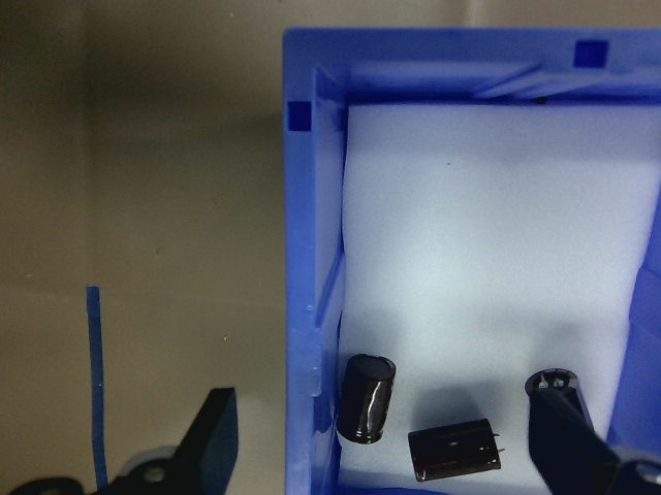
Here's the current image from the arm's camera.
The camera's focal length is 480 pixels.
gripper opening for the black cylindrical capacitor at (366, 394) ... 2.8 centimetres
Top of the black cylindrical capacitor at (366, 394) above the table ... 5.3 centimetres
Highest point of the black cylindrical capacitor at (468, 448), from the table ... 5.1 centimetres
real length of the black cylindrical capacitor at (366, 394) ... 5.2 centimetres
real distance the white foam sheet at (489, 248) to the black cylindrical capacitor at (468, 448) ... 12.2 centimetres
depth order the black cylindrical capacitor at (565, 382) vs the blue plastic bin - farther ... the black cylindrical capacitor
